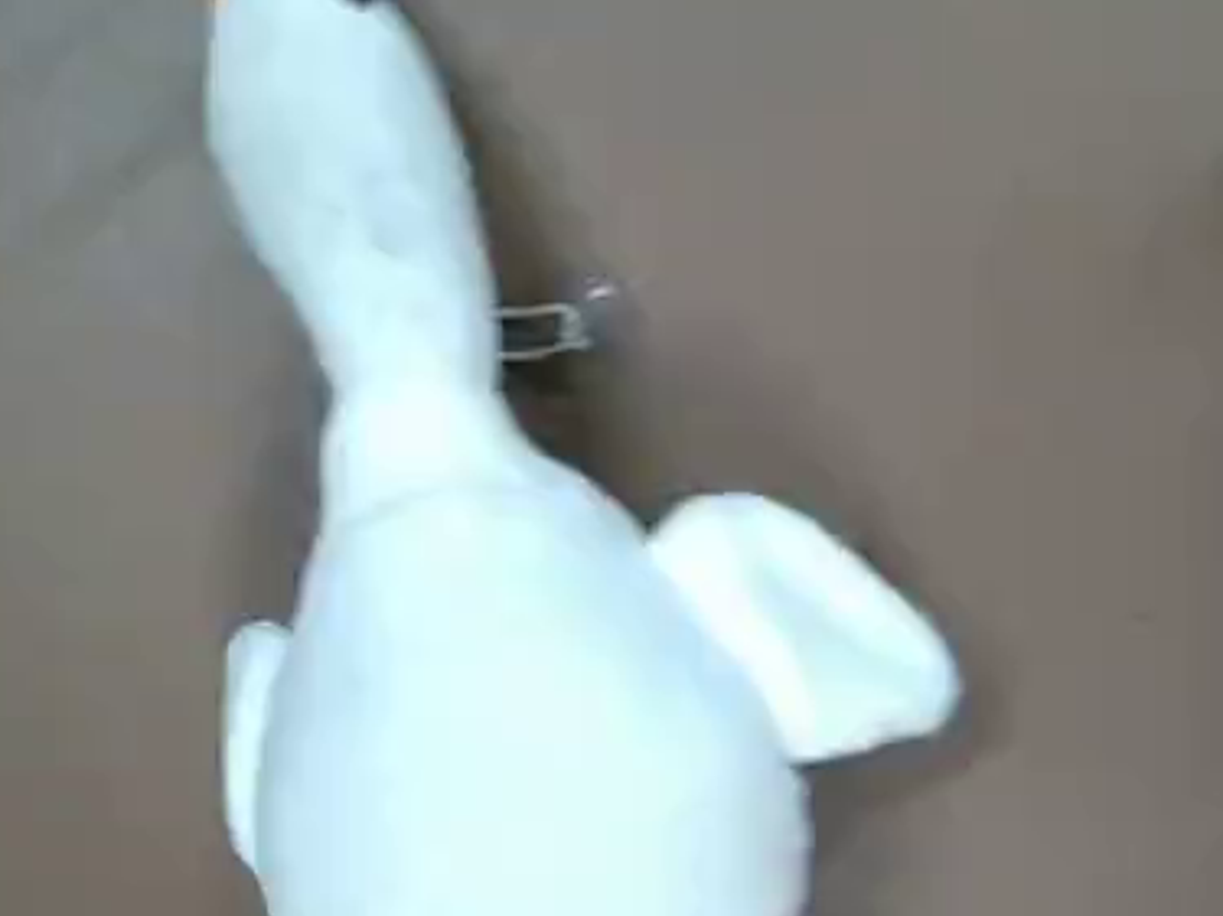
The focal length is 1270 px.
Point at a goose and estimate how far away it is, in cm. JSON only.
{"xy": [520, 878], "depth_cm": 21.5}
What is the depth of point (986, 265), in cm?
28.9
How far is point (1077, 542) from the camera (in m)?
0.296
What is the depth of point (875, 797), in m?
0.303
